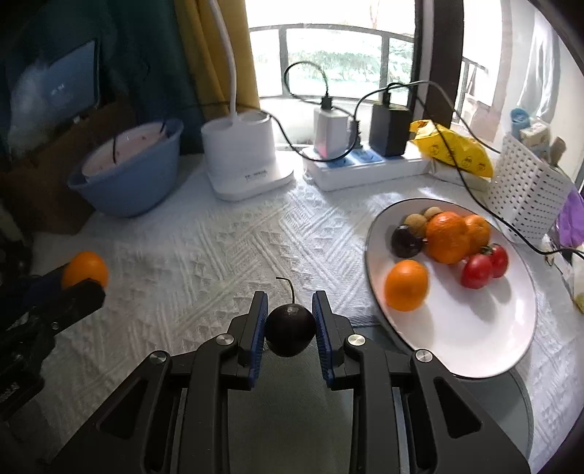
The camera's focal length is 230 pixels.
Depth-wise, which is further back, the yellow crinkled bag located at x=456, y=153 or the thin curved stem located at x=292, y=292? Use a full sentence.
Between the thin curved stem located at x=292, y=292 and the yellow crinkled bag located at x=456, y=153, the one that lies farther from the camera is the yellow crinkled bag.
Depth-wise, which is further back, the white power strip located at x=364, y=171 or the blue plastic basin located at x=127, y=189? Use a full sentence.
Between the blue plastic basin located at x=127, y=189 and the white power strip located at x=364, y=171, the one that lies farther from the camera is the white power strip.
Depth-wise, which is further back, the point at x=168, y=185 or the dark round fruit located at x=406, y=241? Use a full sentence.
Between the dark round fruit located at x=406, y=241 and the point at x=168, y=185, the one that lies farther from the camera is the point at x=168, y=185.
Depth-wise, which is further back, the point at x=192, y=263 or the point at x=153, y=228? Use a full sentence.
Between the point at x=153, y=228 and the point at x=192, y=263, the one that lies farther from the camera is the point at x=153, y=228.
